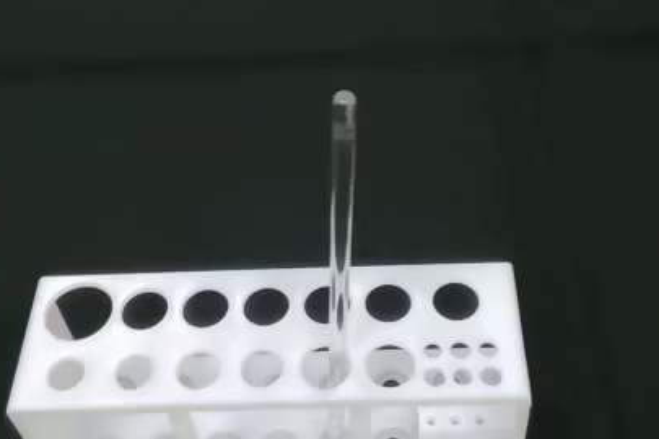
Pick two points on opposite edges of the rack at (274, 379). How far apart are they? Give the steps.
Real size ~ 22.5 cm
Edge pixels: (12, 390), (528, 390)
Size in pixels = 528 - 12 = 516 px
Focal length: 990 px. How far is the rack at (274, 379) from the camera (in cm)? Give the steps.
Distance from the camera = focal length * real size / size in pixels = 990 * 22.5 / 516 = 43.2 cm
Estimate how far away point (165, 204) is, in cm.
61.8
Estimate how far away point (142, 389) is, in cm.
43.6
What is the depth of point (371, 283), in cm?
46.8
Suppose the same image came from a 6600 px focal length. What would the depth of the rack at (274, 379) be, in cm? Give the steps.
Distance from the camera = focal length * real size / size in pixels = 6600 * 22.5 / 516 = 287.8 cm
